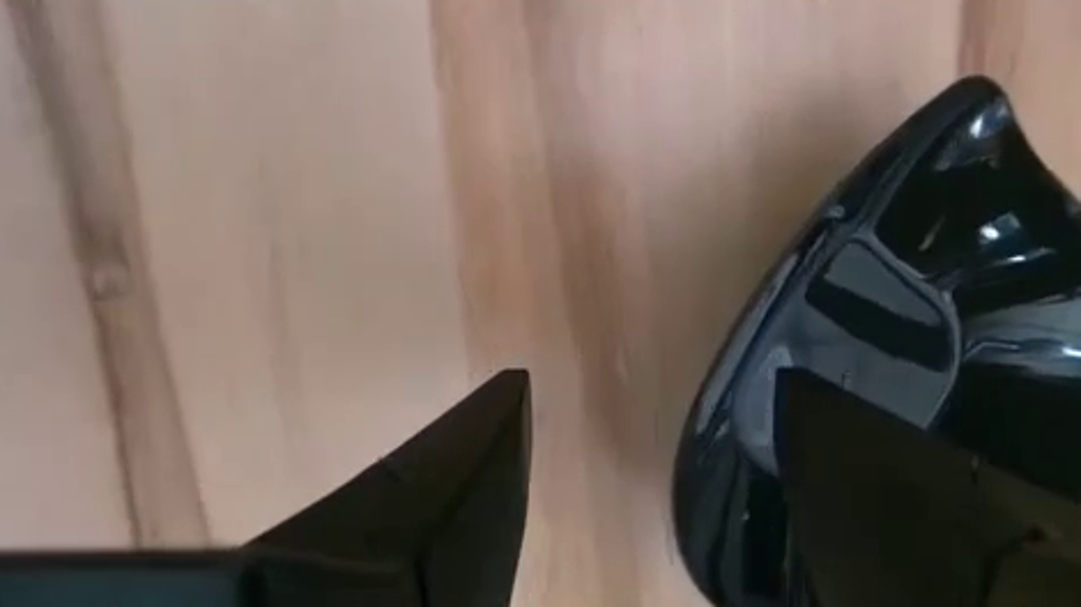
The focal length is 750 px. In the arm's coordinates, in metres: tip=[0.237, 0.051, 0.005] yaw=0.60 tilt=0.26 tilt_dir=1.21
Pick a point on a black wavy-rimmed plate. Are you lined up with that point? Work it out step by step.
Black wavy-rimmed plate: pixel (944, 295)
Spot straight below the gripper: (621, 362)
Error right in the image: about 0.048 m
Error up in the image: about 0.015 m
Image right, in the arm's axes = (cos(yaw), sin(yaw)) = (cos(0.60), sin(0.60)) = (0.825, 0.565)
Image up, in the arm's axes = (-sin(yaw), cos(yaw)) = (-0.565, 0.825)
Move = error right * image right + error up * image up = 0.048 * (0.825, 0.565) + 0.015 * (-0.565, 0.825) = (0.031, 0.039) m
Goal = tip + move = (0.237, 0.051) + (0.031, 0.039) = (0.268, 0.090) m
Length of the move = sqrt(0.031^2 + 0.039^2) = 0.050 m
Lined up (within 0.02 m)? 0.050 >= 0.02, so no
